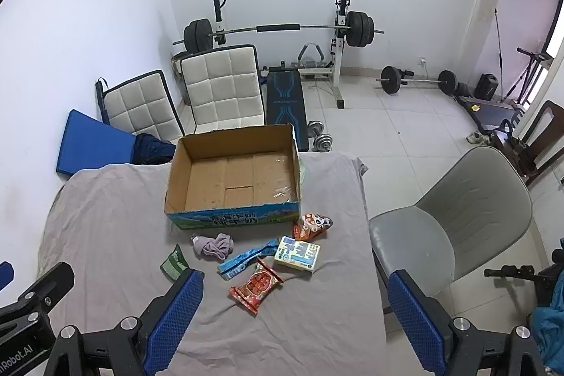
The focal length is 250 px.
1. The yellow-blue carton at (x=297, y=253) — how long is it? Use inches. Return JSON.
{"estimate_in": 3.8}
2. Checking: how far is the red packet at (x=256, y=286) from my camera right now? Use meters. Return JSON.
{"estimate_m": 0.534}
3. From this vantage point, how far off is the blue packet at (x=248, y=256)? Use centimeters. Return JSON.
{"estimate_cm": 57.4}
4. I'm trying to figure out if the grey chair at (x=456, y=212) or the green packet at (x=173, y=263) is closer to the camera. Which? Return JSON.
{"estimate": "green packet"}
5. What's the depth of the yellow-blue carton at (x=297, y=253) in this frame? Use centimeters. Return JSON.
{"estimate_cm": 57.1}
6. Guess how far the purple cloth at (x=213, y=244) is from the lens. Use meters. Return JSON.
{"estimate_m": 0.562}
